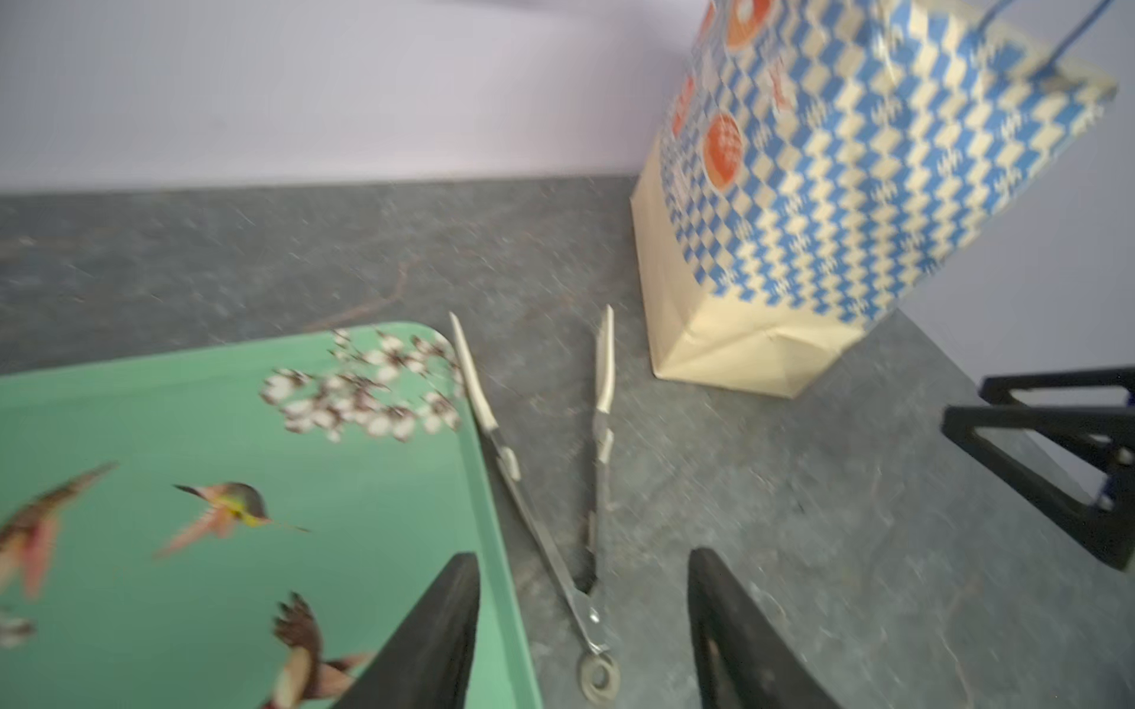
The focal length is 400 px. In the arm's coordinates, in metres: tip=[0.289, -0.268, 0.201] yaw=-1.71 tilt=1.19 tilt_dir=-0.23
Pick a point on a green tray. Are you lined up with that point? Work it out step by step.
Green tray: at (151, 631)
Going straight down, the gripper lands at: (498, 661)
Offset right in the picture ~ -0.177 m
Offset up in the picture ~ 0.011 m
Picture right, in the arm's axes = (cos(yaw), sin(yaw)) = (cos(-1.71), sin(-1.71)) = (-0.139, -0.990)
Picture up, in the arm's axes = (-sin(yaw), cos(yaw)) = (0.990, -0.139)
Move = offset right * picture right + offset up * picture up = -0.177 * (-0.139, -0.990) + 0.011 * (0.990, -0.139) = (0.035, 0.174) m
New position = tip + move = (0.289, -0.268) + (0.035, 0.174) = (0.324, -0.094) m
Length of the move = sqrt(0.035**2 + 0.174**2) = 0.177 m
Lined up (within 0.02 m)? 0.177 >= 0.02, so no
